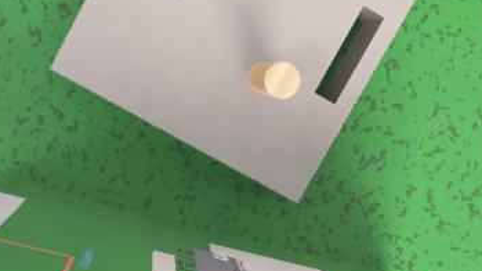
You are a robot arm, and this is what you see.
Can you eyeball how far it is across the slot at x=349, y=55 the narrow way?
0.9 cm
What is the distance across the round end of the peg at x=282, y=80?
1.2 cm
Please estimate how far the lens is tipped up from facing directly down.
9°
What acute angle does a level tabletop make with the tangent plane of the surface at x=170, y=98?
0°
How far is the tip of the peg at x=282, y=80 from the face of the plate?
4.5 cm
